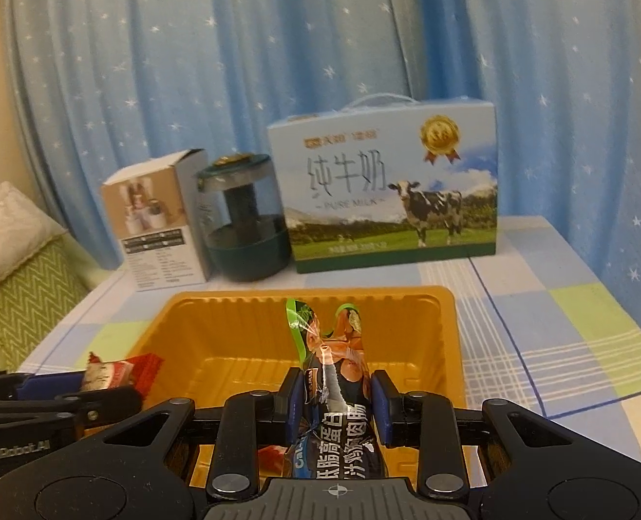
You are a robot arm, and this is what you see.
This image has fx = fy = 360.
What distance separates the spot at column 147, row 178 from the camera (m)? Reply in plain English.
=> The spot at column 147, row 178 sits 0.458 m from the camera.
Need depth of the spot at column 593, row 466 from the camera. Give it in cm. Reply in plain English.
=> The distance between the lens and the spot at column 593, row 466 is 4.7 cm.
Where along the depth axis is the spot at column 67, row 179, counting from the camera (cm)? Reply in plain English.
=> The estimated depth of the spot at column 67, row 179 from the camera is 111.4 cm.
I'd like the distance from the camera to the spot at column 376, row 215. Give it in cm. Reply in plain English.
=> Measured from the camera, the spot at column 376, row 215 is 45.0 cm away.
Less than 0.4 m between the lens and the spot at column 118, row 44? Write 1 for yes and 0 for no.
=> 0
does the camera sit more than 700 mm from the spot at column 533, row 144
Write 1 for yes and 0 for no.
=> 0
